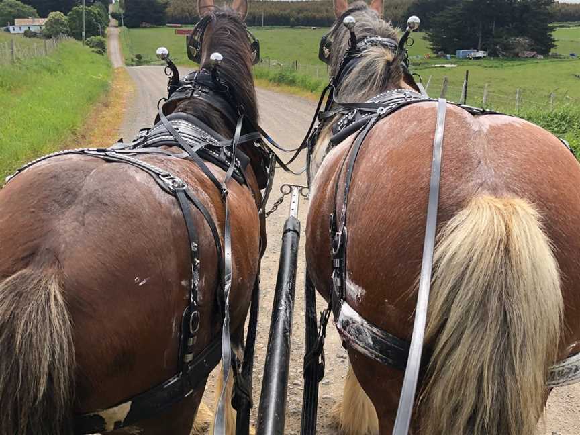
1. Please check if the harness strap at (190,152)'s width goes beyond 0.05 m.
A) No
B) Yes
A)
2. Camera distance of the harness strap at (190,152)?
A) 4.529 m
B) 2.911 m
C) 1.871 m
B)
